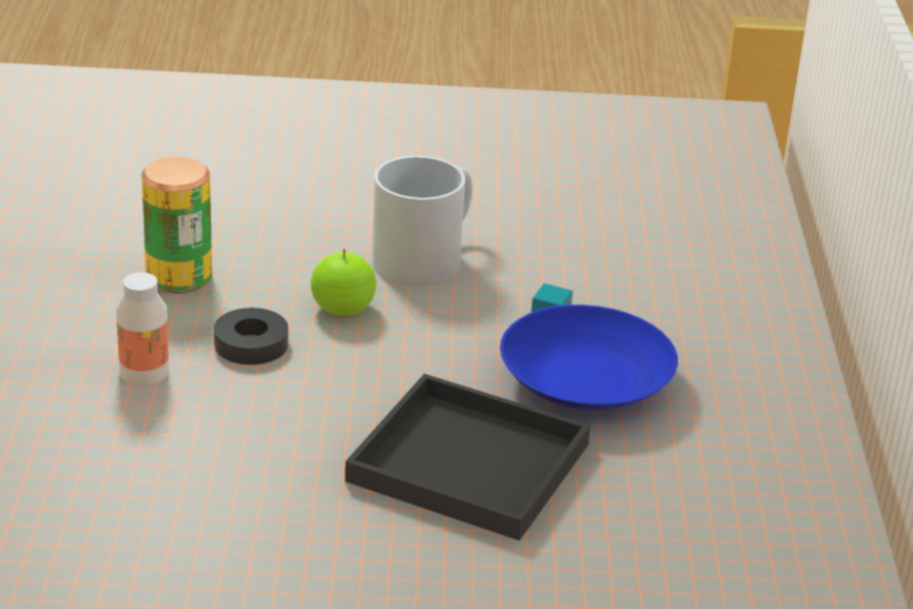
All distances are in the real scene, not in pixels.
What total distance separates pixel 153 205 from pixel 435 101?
535mm

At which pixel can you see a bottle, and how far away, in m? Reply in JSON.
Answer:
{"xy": [142, 331], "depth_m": 1.703}

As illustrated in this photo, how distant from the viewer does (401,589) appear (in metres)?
1.51

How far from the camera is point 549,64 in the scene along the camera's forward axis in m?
4.07

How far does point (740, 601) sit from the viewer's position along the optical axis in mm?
1520

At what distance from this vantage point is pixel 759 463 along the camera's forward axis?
5.506 feet

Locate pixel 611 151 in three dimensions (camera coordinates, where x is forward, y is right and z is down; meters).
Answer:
(2.170, 0.178, -0.175)

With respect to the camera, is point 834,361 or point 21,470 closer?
point 21,470

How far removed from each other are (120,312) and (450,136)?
59.7 cm

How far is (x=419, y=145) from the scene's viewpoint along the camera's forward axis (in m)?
2.16

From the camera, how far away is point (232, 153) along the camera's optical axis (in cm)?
212.1

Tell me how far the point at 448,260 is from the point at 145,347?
343 mm

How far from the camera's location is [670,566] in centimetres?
155.3

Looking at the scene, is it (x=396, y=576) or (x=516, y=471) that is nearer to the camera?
(x=396, y=576)

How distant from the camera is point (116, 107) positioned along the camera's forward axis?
86.75 inches

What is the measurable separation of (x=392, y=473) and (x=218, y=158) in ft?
2.06

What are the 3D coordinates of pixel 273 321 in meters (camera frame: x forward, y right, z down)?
(1.800, -0.174, 0.016)
